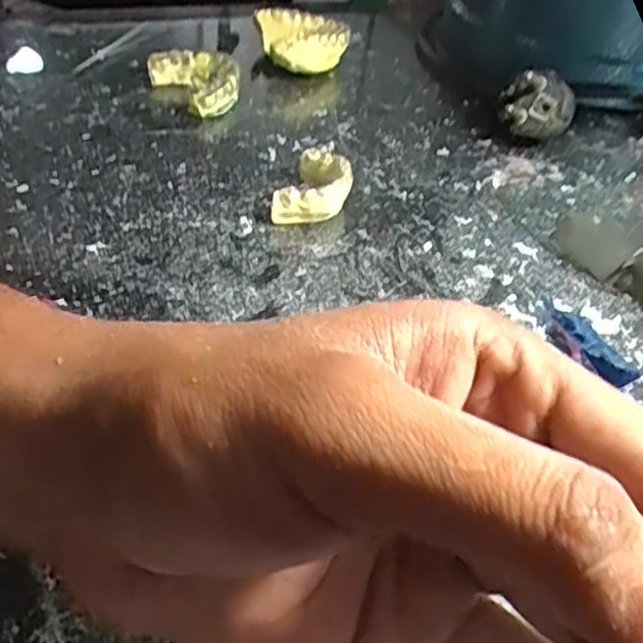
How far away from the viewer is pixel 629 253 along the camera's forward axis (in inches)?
12.25

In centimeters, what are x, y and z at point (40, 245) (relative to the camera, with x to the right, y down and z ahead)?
(-11.4, -3.1, 29.5)

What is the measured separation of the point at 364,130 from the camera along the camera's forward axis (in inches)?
15.84

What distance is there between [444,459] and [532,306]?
0.206 metres

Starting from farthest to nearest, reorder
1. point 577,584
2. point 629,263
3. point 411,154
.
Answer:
point 411,154, point 629,263, point 577,584

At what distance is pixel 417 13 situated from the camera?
22.48 inches

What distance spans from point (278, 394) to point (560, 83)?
13.28 inches

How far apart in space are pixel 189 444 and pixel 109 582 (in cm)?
5.0

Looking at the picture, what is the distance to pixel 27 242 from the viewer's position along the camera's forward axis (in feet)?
0.961

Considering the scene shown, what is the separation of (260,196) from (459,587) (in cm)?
22.4

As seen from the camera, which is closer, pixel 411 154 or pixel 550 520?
pixel 550 520

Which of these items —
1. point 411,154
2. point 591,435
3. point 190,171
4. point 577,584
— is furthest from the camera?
point 411,154

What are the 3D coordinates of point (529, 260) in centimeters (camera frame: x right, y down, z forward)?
(9.2, -2.7, 32.4)

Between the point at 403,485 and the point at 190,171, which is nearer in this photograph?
the point at 403,485

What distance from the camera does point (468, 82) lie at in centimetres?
46.8

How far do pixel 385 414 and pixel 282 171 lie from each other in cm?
27.0

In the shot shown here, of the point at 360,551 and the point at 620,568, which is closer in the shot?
the point at 620,568

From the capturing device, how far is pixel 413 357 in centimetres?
13.4

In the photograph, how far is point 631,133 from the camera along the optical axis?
43.9 centimetres

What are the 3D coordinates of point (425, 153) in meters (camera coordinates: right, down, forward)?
(0.055, -0.089, 0.389)

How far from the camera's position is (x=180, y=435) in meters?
0.114

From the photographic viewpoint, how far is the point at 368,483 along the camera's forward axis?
10.5 centimetres

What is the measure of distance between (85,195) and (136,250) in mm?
48
